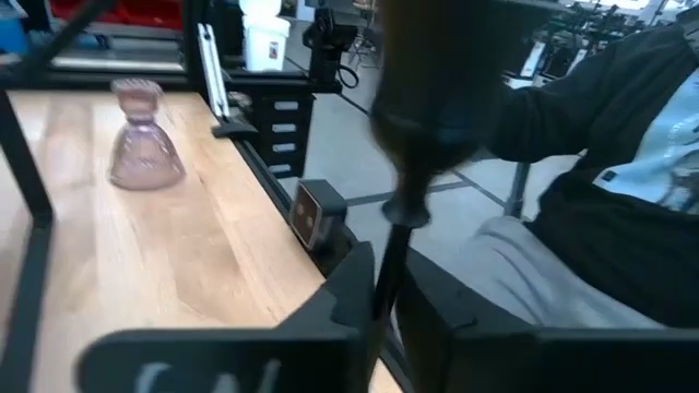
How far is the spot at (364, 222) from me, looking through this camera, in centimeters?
178.2 cm

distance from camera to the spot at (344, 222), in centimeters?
28.4 cm

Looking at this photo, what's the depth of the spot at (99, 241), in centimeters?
27.2 cm

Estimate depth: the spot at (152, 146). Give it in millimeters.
339 mm

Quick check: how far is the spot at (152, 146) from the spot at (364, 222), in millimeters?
1473 mm

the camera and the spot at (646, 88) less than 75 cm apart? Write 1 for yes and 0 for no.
1

